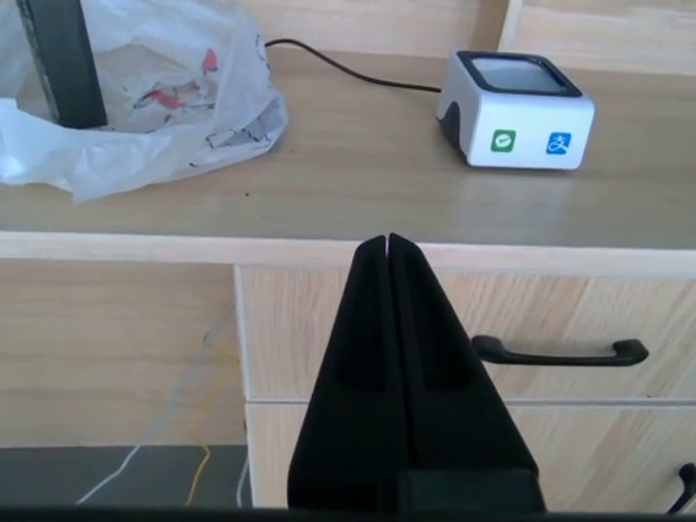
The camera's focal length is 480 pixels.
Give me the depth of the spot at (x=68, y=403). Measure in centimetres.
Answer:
Approximately 97.1 cm
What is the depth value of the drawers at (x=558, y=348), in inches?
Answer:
Approximately 13.9 in
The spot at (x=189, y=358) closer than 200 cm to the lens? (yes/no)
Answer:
Yes
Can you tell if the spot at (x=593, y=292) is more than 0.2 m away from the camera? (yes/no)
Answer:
Yes
